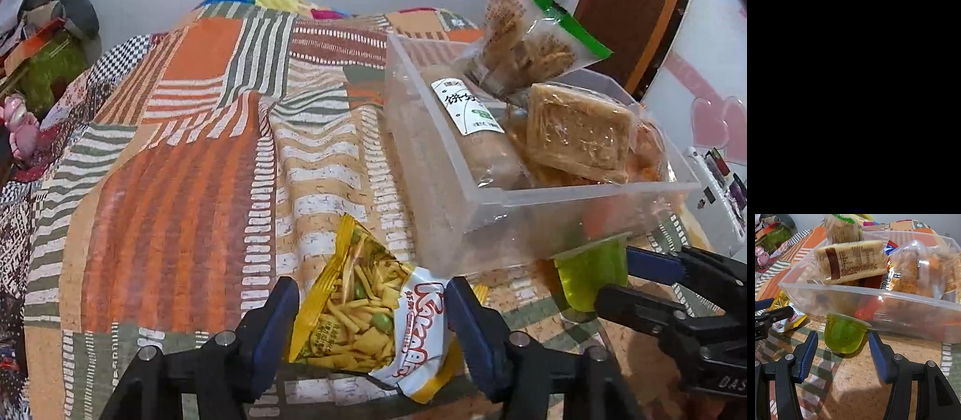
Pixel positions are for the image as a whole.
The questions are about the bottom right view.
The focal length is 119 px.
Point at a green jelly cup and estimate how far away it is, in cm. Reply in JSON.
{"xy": [844, 333], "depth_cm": 12.0}
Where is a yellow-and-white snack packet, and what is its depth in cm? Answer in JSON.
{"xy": [788, 320], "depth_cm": 17.6}
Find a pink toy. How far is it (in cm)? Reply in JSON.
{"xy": [761, 255], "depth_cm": 80.4}
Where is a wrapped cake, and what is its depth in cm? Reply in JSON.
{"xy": [849, 260], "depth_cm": 10.5}
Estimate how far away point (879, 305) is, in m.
0.098
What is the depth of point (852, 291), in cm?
9.7
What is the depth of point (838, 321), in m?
0.120
